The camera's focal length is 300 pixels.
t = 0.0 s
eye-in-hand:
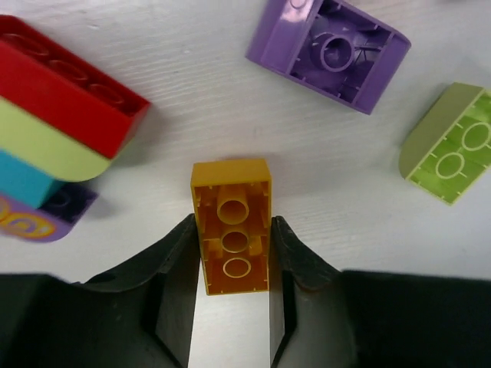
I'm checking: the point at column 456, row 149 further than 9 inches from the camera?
no
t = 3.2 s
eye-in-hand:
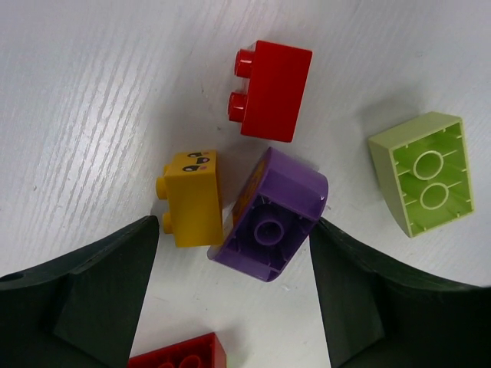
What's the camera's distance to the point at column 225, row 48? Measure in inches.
Somewhere near 4.8 inches.
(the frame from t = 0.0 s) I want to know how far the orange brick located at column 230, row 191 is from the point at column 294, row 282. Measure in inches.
Looks like 2.4 inches.
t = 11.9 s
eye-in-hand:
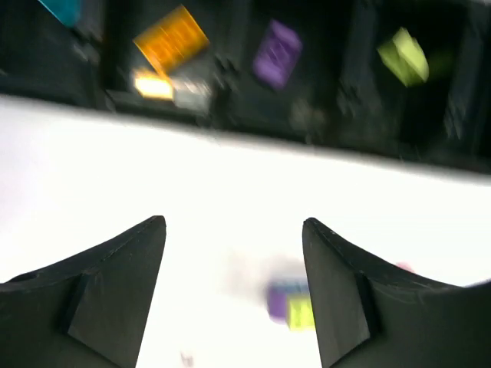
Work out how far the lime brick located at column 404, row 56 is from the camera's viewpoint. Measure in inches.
Its depth is about 13.4 inches.
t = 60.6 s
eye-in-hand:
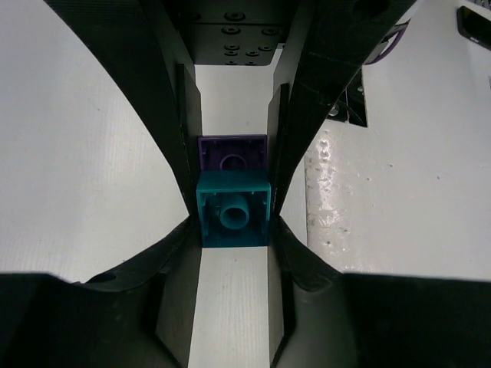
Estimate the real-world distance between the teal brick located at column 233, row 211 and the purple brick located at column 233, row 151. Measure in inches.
Looks like 1.1 inches.
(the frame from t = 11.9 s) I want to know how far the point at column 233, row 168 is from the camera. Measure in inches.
The camera is 14.0 inches from the point at column 233, row 168.
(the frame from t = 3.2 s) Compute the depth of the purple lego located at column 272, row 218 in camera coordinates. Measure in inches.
Maybe 5.0 inches.
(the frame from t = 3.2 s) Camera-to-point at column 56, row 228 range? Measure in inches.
It's 5.8 inches away.
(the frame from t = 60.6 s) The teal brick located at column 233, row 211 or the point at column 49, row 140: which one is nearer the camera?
It looks like the teal brick located at column 233, row 211 is nearer.
